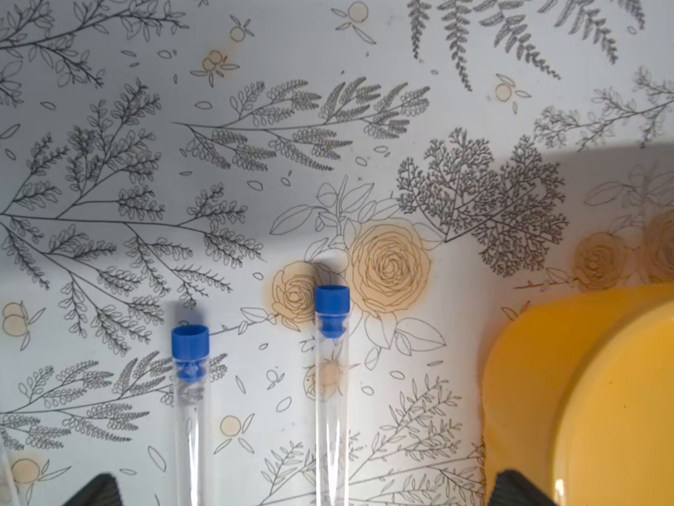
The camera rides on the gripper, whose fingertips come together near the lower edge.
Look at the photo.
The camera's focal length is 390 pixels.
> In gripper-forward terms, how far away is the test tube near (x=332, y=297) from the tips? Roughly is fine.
~0.08 meters
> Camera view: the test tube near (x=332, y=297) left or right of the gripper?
Right
